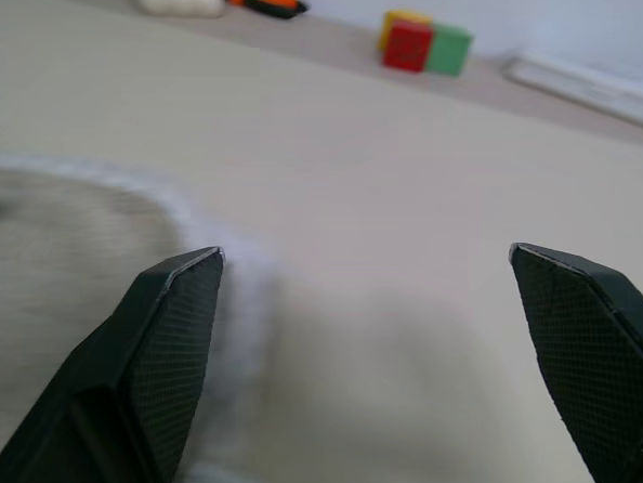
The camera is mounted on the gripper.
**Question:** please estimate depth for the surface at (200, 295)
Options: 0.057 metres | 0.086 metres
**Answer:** 0.086 metres

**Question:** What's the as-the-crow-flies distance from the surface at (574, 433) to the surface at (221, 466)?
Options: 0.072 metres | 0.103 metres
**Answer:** 0.072 metres

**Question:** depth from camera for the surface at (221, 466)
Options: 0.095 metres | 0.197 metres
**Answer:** 0.095 metres

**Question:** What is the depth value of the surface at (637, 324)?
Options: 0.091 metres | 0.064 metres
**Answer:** 0.064 metres

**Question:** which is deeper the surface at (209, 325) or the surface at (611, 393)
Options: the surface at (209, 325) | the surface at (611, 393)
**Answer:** the surface at (209, 325)

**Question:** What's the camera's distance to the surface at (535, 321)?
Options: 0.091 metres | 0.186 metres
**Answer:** 0.091 metres

